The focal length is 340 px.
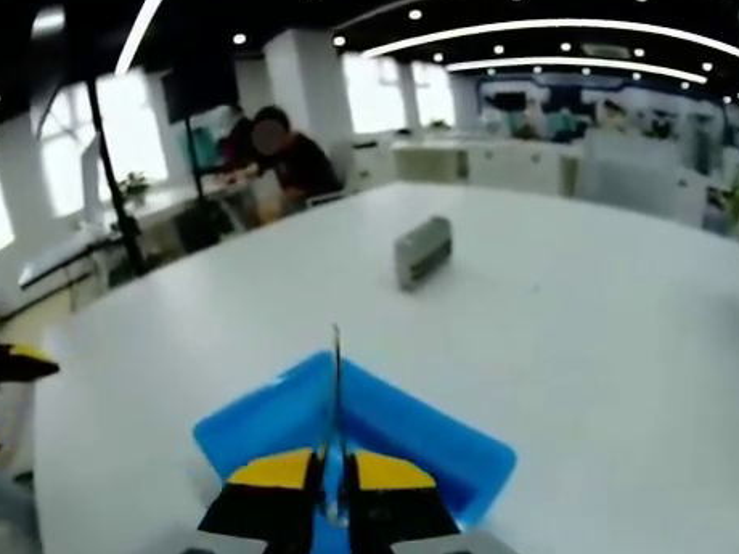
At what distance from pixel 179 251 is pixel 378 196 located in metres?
2.021

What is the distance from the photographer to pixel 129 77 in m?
2.723

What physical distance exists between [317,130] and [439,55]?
354.7 cm

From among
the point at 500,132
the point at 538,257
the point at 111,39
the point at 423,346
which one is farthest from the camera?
the point at 500,132

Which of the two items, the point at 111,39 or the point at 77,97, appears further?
the point at 77,97

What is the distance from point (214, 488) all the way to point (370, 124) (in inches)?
211.09

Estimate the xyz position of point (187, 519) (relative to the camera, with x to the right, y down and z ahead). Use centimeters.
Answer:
(-12.2, 17.1, 16.7)

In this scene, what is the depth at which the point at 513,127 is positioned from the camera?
4.471 meters

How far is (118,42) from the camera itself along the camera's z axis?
84.33 inches

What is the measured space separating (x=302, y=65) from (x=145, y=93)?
1917 millimetres

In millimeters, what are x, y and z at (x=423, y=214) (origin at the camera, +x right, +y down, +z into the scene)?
(126, -144, 773)

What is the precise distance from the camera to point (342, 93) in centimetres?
366.8

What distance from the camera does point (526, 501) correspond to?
169mm

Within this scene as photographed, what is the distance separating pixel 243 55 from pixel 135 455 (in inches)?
190.71

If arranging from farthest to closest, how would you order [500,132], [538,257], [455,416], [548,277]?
[500,132] → [538,257] → [548,277] → [455,416]

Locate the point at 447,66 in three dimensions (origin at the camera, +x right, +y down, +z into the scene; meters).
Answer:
(1.565, -3.916, 5.381)

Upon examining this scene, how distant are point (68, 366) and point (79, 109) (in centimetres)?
396.8

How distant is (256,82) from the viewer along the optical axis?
3802mm

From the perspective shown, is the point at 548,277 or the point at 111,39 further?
the point at 111,39

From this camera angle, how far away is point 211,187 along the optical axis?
198.6cm

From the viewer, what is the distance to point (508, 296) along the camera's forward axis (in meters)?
0.407

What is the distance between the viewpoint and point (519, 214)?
71.1cm

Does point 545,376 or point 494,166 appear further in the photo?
point 494,166
